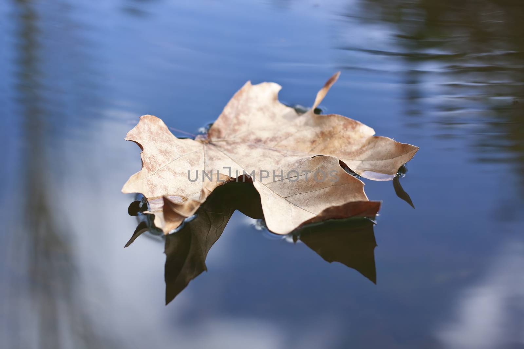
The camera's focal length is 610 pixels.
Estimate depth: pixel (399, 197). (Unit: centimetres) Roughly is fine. 30 cm
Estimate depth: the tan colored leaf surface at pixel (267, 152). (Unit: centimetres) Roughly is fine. 34 cm
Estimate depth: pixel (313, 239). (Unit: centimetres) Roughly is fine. 27 cm
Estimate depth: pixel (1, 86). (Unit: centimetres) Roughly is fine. 39 cm
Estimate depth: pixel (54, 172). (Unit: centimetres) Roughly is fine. 32 cm
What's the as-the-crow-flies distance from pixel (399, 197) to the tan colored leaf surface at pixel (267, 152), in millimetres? 78 mm
